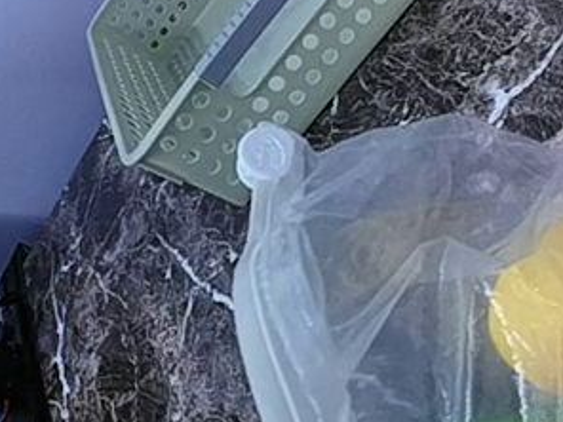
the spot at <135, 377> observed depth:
41 centimeters
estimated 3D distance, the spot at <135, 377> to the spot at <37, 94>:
40 centimeters
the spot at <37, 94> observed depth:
68 centimeters
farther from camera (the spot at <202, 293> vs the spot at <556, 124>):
The spot at <202, 293>
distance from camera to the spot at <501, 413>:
16 centimeters
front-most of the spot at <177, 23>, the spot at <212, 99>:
The spot at <212, 99>
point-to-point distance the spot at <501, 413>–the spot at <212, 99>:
23 centimeters
